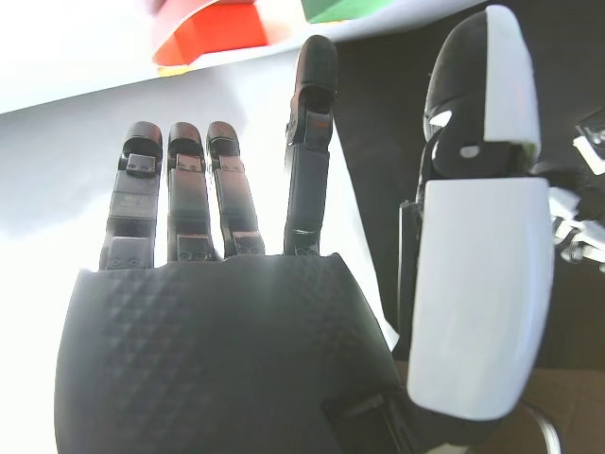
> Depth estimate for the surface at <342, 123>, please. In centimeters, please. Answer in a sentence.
The surface at <342, 123> appears at a camera distance of 68.8cm.
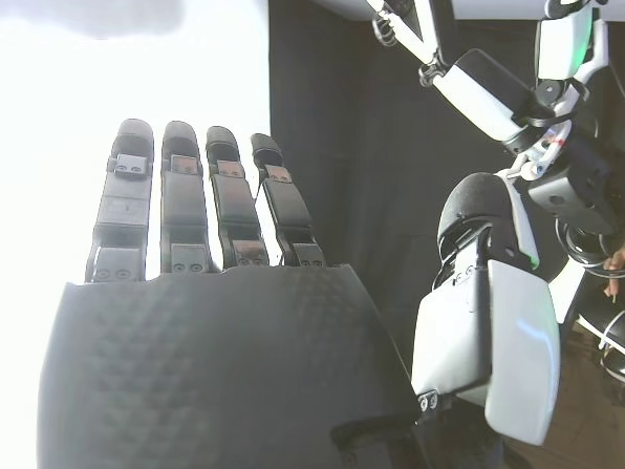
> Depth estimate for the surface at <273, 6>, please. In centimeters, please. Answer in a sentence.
The surface at <273, 6> appears at a camera distance of 66.3cm.
